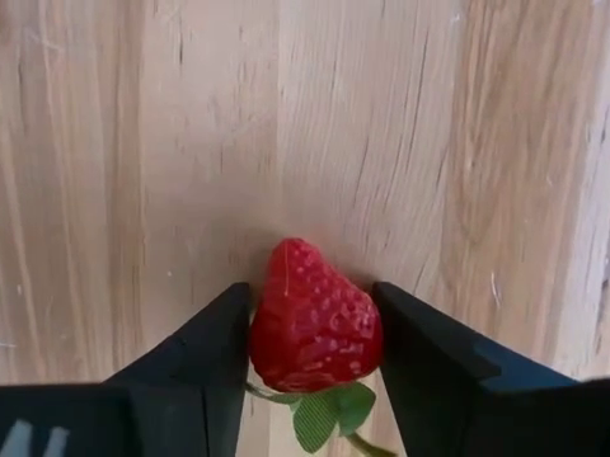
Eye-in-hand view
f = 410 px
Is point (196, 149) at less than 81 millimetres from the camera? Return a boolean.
false
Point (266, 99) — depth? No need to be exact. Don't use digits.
one hundred two millimetres
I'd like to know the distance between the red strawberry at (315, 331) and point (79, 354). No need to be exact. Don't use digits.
seventy-one millimetres
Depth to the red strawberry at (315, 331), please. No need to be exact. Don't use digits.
eighty-three millimetres
